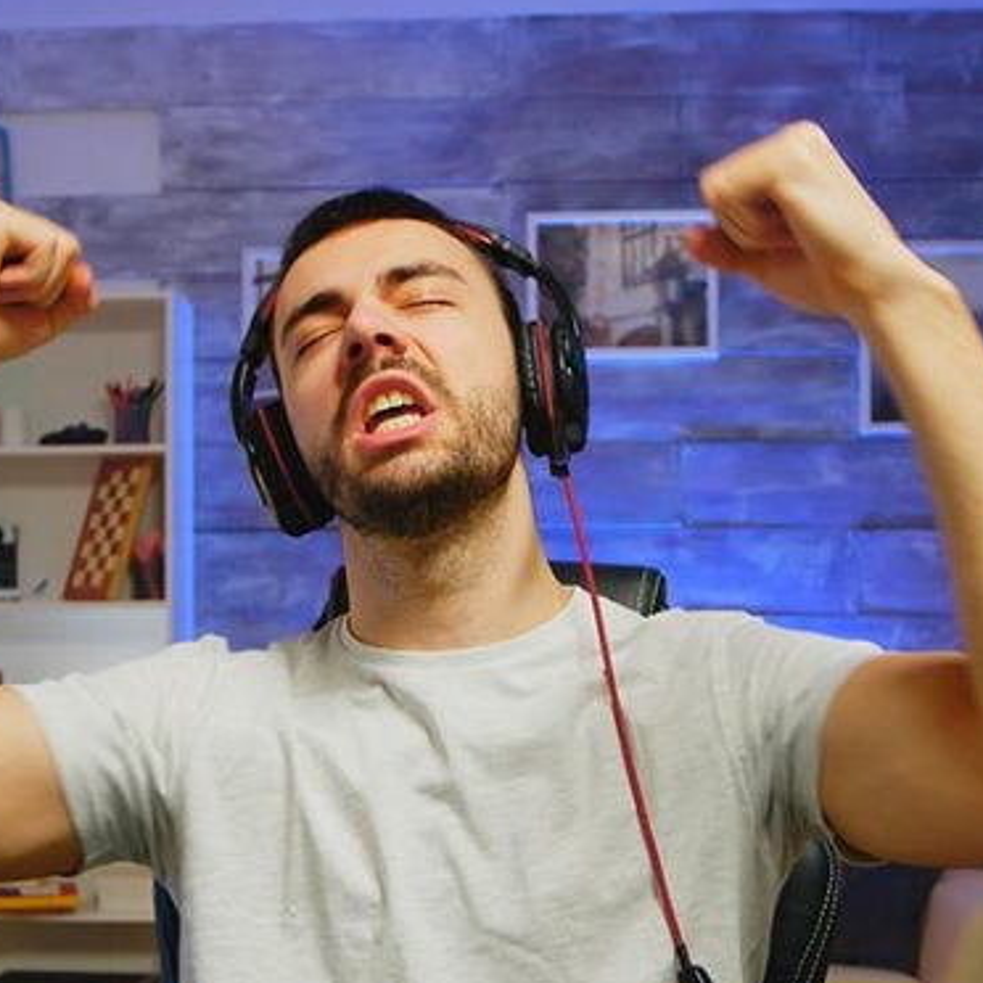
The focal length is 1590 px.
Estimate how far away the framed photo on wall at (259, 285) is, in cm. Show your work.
Endpoints: (247, 248), (247, 326)
Physical size ≈ 21.7 cm
Size in the image = 326 − 248 = 78 px
Depth = focal length × physical size / size in the image = 1590 × 21.7 / 78 = 442.3 cm
